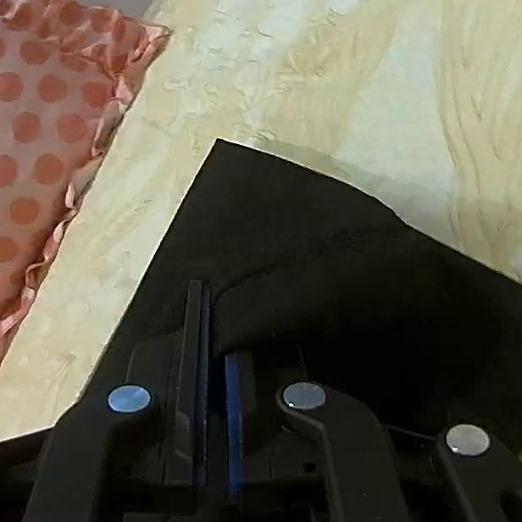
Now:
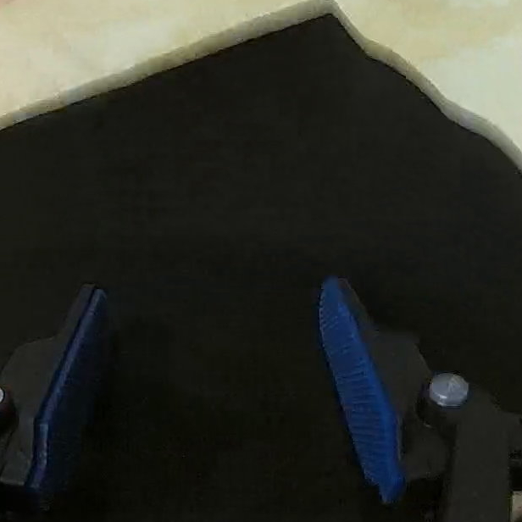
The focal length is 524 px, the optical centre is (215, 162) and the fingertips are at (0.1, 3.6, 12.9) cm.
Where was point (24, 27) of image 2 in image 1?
[82, 262]
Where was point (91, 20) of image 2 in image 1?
[120, 228]
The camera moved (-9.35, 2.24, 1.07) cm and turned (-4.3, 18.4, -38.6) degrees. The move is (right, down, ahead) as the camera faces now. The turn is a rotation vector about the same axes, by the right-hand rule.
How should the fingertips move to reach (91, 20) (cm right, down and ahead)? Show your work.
Match in image 1: (120, 228)
Lens distortion: small
Corrected for the turn = (120, 228) rotated by (4.3, -18.4, 38.6) degrees = (-68, 54)
Shift in x = -68 - 91 = -159 px
Pixels from centre = -68 - 215 = -283 px
Depth = (focal length · move right - pixels from centre · move ahead) / shift = (524 · (-9.35) - (-283) · 1.07) / (-159) = (-4899.4 - (-302.81)) / (-159) = -4596.59 / (-159) = 28.9 cm
Right of the camera ≈ -7.2 cm
Down from the camera ≈ -8.2 cm
Offset = (right, down, depth) - fingertips = (-7.2, -8.2, 28.9) - (0.1, 3.6, 12.9) = (-7.3, -11.8, 16.0) cm
If I closed now, would that point be between the fingertips? no
